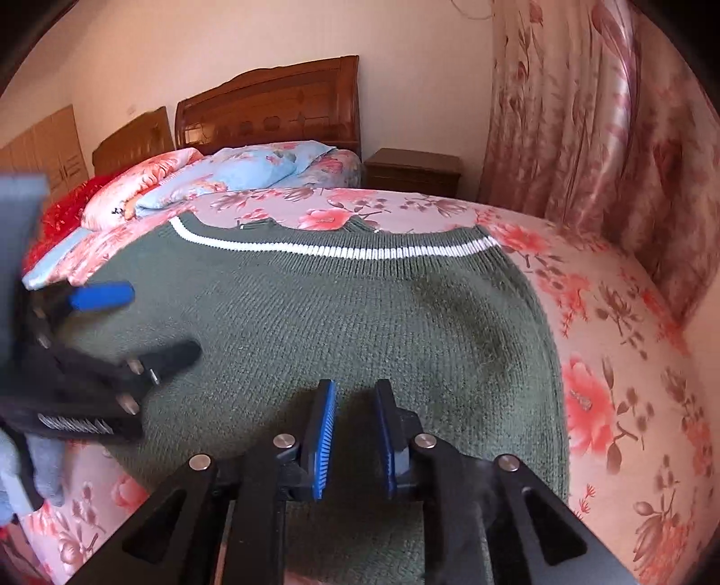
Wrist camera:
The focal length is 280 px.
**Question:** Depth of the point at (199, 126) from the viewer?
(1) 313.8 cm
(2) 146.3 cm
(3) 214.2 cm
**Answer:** 2

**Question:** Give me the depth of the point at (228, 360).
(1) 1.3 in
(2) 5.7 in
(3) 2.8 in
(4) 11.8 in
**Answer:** 2

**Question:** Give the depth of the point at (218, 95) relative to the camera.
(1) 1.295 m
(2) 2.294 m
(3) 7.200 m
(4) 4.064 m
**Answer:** 1

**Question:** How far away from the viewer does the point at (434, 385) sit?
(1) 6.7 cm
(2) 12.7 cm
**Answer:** 2

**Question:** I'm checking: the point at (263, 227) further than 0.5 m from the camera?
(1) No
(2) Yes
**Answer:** 1

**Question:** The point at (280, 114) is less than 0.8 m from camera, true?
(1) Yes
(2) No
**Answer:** 2

